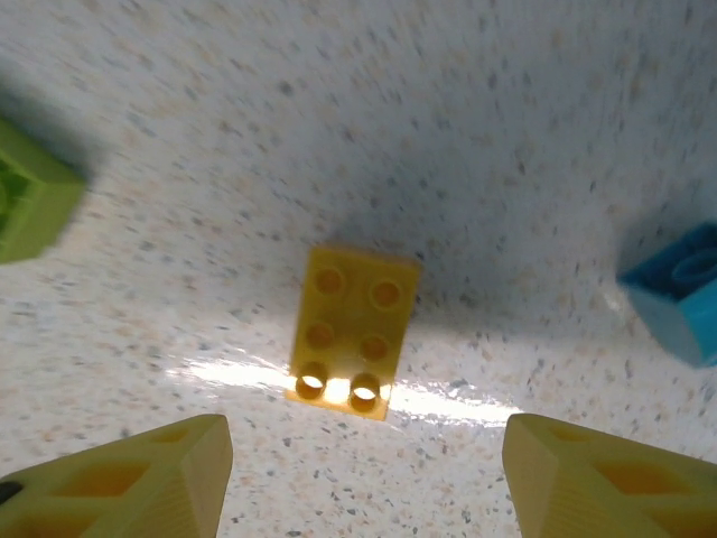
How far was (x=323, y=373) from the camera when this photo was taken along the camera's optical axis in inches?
5.05

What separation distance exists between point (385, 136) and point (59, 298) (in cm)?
12.8

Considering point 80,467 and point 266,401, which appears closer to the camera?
point 80,467

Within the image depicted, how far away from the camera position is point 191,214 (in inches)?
5.73

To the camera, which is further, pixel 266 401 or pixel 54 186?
pixel 266 401

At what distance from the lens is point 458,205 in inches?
5.39

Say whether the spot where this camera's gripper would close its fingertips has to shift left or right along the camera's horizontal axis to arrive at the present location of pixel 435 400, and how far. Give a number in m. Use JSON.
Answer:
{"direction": "right", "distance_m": 0.024}

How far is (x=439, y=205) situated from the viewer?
137 mm

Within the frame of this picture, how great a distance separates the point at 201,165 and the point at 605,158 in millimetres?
126

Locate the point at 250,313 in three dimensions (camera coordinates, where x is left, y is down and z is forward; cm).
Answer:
(3.7, 1.4, 15.0)

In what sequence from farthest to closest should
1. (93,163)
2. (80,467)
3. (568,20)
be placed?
(93,163), (568,20), (80,467)

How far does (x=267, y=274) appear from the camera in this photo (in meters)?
0.147

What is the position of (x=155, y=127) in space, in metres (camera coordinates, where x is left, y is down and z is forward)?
(0.067, -0.048, 0.142)

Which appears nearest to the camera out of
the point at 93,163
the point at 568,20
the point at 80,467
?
the point at 80,467

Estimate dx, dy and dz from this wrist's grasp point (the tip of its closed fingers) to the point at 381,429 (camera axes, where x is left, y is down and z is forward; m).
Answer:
(-0.006, 0.020, 0.059)

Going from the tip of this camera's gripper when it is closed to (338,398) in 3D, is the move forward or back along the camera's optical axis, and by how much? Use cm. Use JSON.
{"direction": "forward", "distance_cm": 3.7}

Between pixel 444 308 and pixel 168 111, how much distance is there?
0.110 metres

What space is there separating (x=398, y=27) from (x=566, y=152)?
0.063m

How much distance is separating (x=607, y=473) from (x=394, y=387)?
85 millimetres

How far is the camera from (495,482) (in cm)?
15.2

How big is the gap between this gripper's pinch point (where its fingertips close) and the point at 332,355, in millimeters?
38

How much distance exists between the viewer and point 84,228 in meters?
0.150

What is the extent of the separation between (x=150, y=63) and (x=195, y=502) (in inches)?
5.09

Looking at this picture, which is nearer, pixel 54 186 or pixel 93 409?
pixel 54 186

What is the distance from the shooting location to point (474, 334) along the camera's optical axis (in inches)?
5.65

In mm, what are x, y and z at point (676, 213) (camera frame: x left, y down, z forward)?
(-95, -18, 131)

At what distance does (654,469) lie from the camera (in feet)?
0.224
